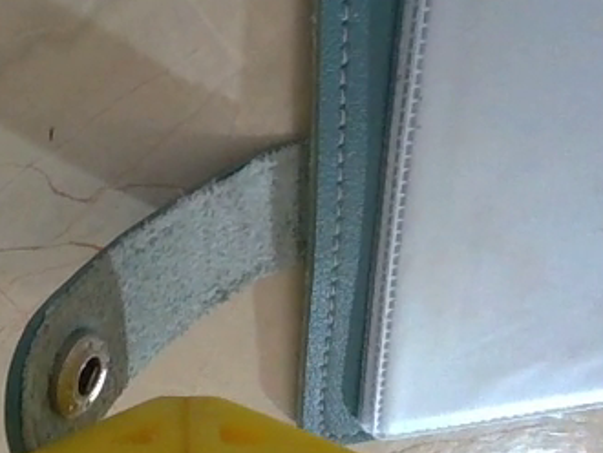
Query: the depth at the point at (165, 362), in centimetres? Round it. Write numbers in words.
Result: Twelve centimetres.
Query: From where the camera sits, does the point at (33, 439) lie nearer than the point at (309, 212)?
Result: Yep.
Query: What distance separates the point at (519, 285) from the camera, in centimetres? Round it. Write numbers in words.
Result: Twelve centimetres.
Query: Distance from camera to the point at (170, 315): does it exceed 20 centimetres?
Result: Nope.
